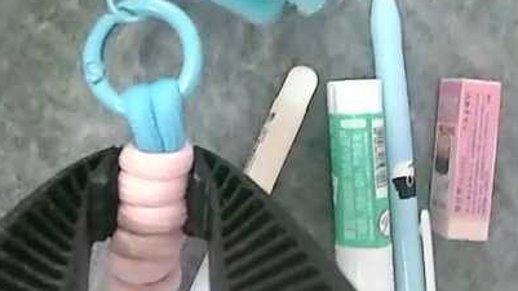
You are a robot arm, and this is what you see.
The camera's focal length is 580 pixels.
Which direction, right or left, must x grow across the image so that the pink-beaded blue strap at (x=150, y=211) gets a smaller x than the green-and-white glue stick at (x=361, y=179)?
Answer:
Right
Is it wrong to say the pink eraser at (x=466, y=159) isn't to the left of the white flat stick at (x=277, y=128)?
Answer:
No
Which edge of the photo, left or right, is the pink-beaded blue strap at (x=150, y=211) nearer to?
Answer:
Left
Would 'it's to the right of the pink eraser at (x=466, y=159)' be a correct hint for locating the green-and-white glue stick at (x=361, y=179) in this photo?
Answer:
No
If you traced a finger across the picture starting from its right side, would it hit the white flat stick at (x=277, y=128) after the light blue pen at (x=399, y=167)?
Answer:
Yes
